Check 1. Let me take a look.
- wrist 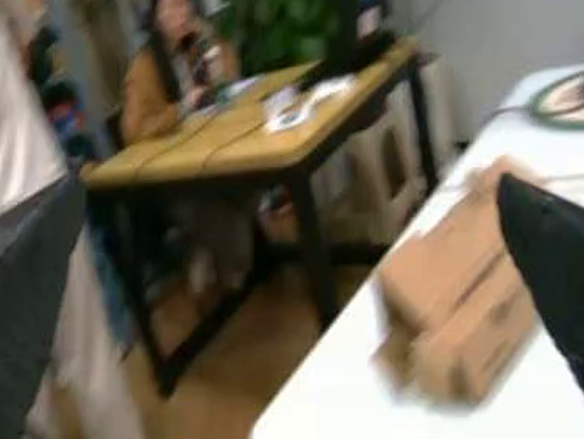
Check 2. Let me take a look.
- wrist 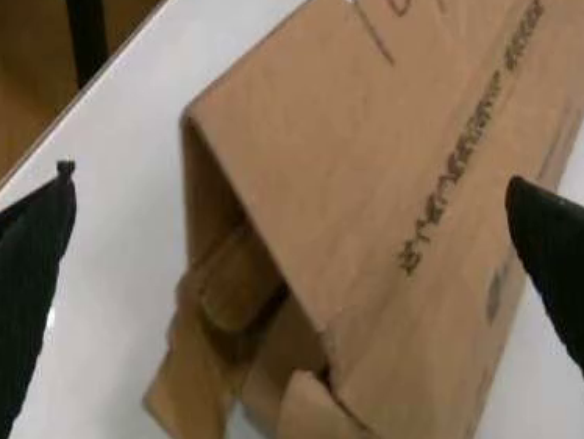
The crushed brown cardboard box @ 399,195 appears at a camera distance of 0.14m.
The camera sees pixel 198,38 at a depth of 0.24m.
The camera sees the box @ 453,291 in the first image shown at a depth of 0.44m.
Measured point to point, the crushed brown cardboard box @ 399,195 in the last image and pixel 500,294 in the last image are 0.04m apart.
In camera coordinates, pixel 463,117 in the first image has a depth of 2.79m.
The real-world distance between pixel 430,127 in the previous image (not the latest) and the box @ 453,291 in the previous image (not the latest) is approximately 1.40m.
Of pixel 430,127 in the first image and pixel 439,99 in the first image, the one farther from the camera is pixel 439,99 in the first image.
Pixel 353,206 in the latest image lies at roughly 0.13m from the camera.
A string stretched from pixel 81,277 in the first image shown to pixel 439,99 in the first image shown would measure 1.80m.
